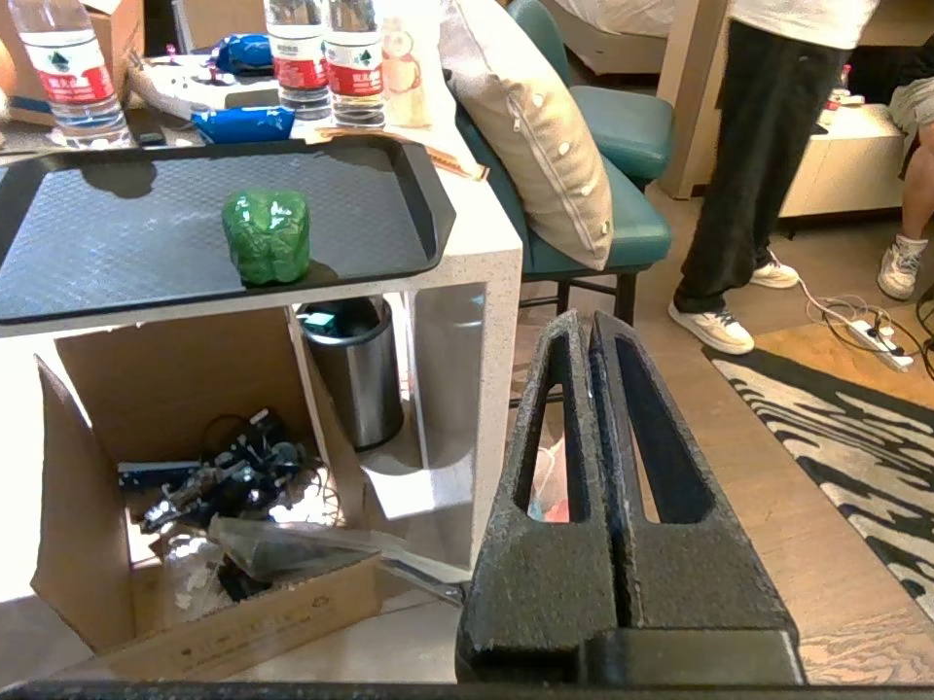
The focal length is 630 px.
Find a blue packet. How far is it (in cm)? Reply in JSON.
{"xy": [243, 124], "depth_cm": 73.2}
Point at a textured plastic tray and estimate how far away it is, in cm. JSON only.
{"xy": [84, 234], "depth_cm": 59.1}
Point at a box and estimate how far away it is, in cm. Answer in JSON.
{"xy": [123, 47], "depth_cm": 74.8}
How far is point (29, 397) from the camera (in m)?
1.001
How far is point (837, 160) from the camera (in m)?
2.207
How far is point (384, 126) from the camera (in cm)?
79.4
